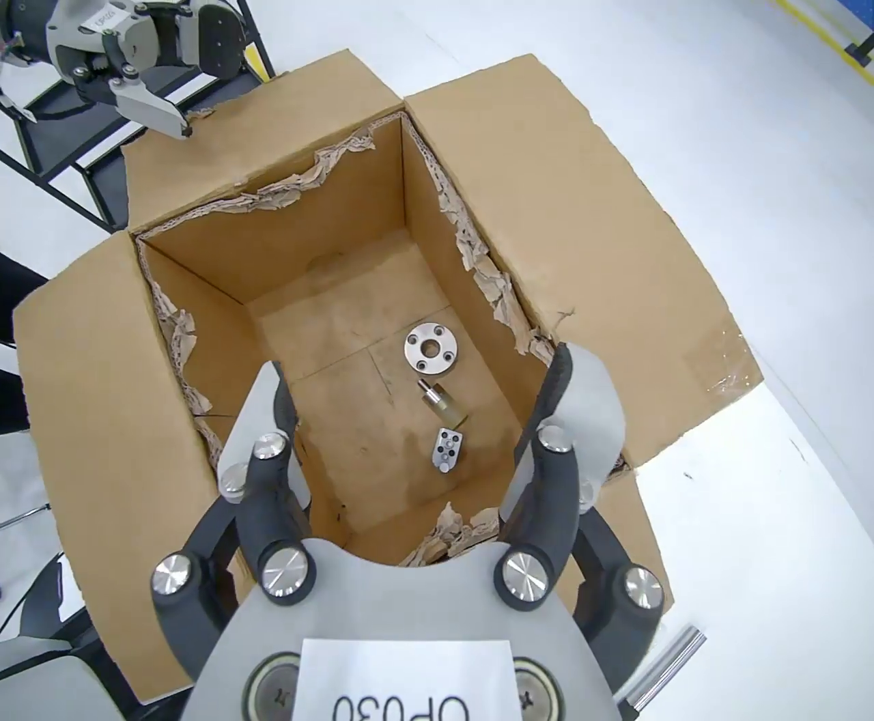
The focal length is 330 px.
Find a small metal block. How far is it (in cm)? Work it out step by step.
Position in the image: (448, 451)
Edge pixels: (440, 472), (452, 430)
Apparent size = √((452 − 440)² + (472 − 430)²) = 44 px
Real size ≈ 4.2 cm
Distance from the camera = focal length × real size / apparent size = 330 × 4.2 / 44 = 31.5 cm
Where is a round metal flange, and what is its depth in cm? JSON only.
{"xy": [430, 347], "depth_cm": 36.1}
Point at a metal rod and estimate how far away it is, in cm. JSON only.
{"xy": [667, 665], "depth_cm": 30.0}
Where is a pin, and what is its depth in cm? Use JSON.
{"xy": [440, 402], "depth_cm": 34.3}
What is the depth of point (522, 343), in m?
0.23
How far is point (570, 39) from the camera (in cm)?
129.5
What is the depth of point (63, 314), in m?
0.23
